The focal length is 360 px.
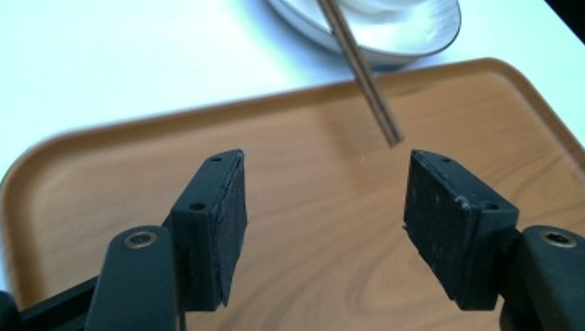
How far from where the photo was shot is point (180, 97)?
8.01 inches

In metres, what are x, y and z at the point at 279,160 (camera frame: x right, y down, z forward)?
(-0.007, -0.003, 0.199)

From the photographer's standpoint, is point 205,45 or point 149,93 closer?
point 149,93

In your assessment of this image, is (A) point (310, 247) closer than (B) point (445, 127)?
Yes

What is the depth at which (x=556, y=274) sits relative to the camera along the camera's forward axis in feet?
0.198

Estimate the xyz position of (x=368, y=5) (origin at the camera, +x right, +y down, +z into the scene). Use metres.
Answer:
(0.059, -0.123, 0.278)

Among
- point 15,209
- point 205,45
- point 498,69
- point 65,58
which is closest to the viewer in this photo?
point 15,209

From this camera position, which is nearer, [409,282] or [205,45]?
[409,282]

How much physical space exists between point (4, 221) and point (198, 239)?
112mm

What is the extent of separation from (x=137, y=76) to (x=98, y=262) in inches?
4.11

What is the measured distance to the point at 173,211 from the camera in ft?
0.248

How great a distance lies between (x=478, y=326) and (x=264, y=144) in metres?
0.154

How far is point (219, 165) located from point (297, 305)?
0.314ft

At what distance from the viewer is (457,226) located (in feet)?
0.265

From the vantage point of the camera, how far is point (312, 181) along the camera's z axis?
0.199m

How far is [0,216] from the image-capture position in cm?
13.9

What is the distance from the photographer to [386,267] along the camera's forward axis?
0.616 feet

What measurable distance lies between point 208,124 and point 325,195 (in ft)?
0.244

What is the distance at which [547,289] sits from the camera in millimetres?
58

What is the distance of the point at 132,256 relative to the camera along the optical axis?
67 millimetres

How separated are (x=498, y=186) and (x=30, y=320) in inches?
10.48

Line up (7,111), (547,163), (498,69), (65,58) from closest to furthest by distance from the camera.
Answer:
(7,111)
(65,58)
(547,163)
(498,69)

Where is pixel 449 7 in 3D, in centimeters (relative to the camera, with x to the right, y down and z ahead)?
(13.2, -13.3, 30.0)
